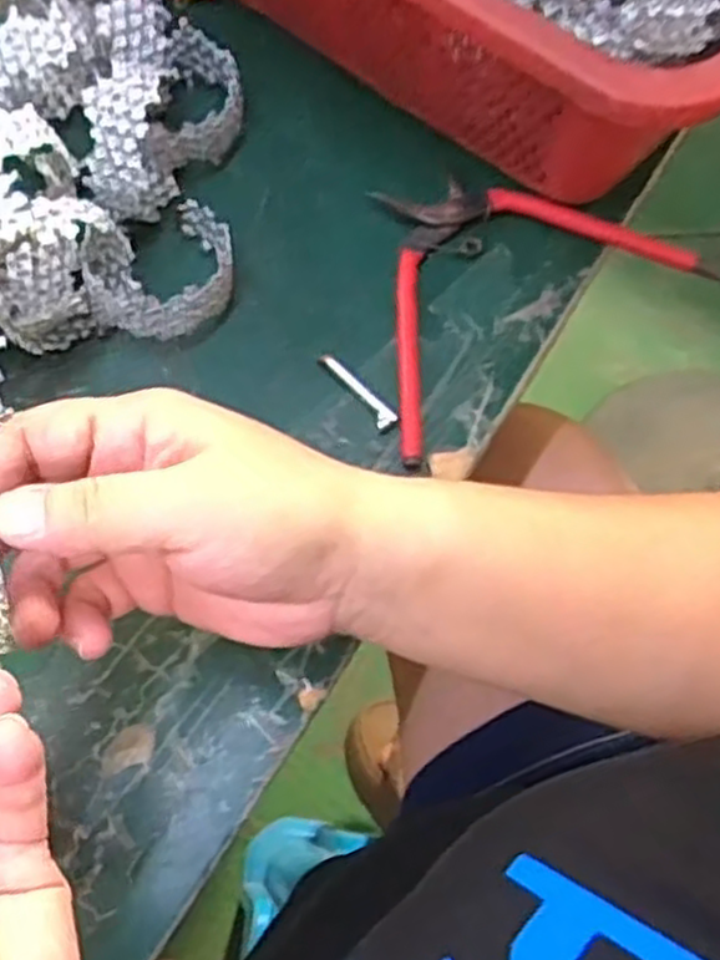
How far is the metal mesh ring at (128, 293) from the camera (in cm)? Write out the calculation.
Edge pixels: (81, 270), (234, 270)
Physical span ≈ 6.4 cm
Span in pixels = 234 − 81 = 153 px
Focal length ≈ 910 px
Distance = focal length × physical span / span in pixels = 910 × 6.4 / 153 = 38.1 cm
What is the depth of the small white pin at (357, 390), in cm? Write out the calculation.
Edge pixels: (328, 354), (393, 429)
Physical span ≈ 4.1 cm
Span in pixels = √((393 − 328)² + (429 − 354)²) = 99 px
Distance = focal length × physical span / span in pixels = 910 × 4.1 / 99 = 37.7 cm
